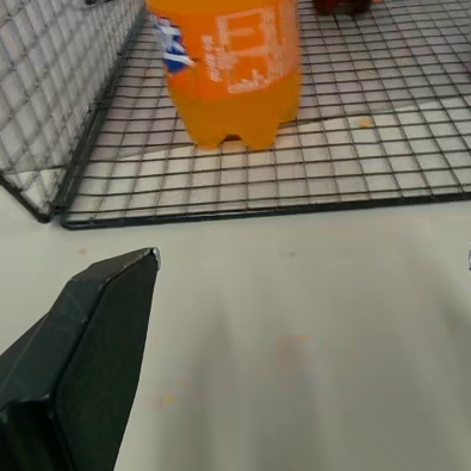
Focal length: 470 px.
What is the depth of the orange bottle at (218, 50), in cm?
19.0
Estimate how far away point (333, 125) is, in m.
0.230
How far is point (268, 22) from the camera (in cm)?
17.6
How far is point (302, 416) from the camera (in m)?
0.134
